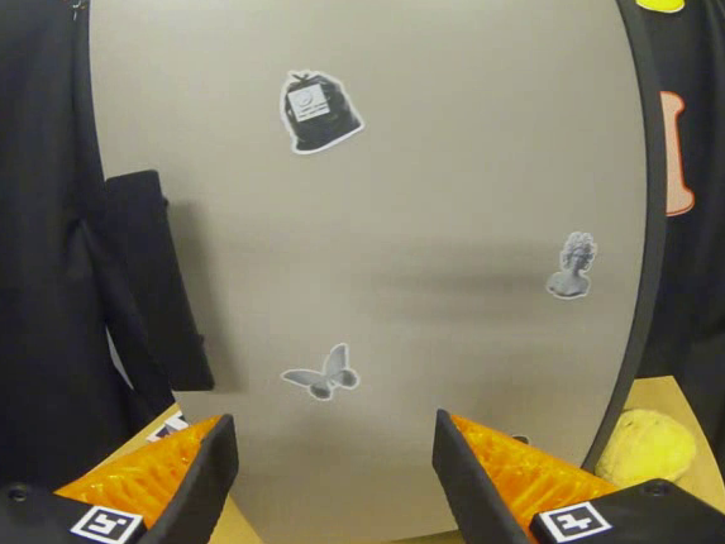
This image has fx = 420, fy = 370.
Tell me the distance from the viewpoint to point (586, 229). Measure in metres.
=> 0.252 metres
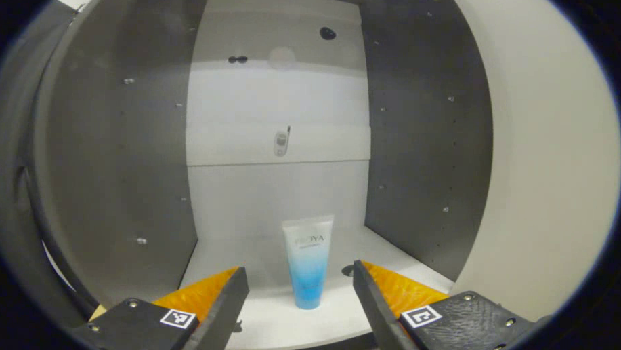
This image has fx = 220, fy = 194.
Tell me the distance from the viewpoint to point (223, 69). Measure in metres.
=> 0.340 metres
